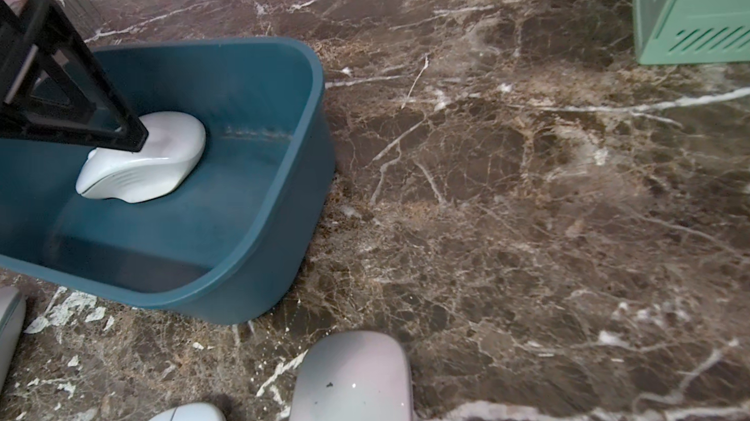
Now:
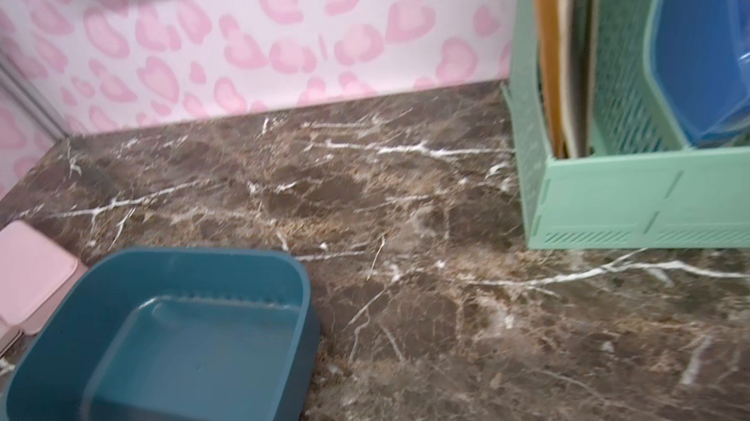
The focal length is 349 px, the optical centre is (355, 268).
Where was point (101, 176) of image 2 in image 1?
[86, 6]
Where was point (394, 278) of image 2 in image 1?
[439, 106]
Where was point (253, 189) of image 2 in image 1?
[260, 10]
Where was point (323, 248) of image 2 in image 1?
[345, 73]
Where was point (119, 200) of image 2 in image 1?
[104, 31]
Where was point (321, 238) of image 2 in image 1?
[343, 62]
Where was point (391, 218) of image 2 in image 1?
[439, 35]
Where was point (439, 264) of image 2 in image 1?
[504, 87]
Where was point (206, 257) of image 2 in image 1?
[189, 57]
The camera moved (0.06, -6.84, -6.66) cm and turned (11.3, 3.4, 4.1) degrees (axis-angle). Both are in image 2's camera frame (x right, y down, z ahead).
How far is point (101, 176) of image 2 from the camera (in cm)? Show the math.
Same point in image 1: (86, 6)
Lens distortion: small, but non-square pixels can throw off triangulation
Estimated depth ≈ 57.7 cm
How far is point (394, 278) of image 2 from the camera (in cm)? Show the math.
Same point in image 1: (439, 106)
Lens distortion: small, but non-square pixels can throw off triangulation
Estimated depth ≈ 33.2 cm
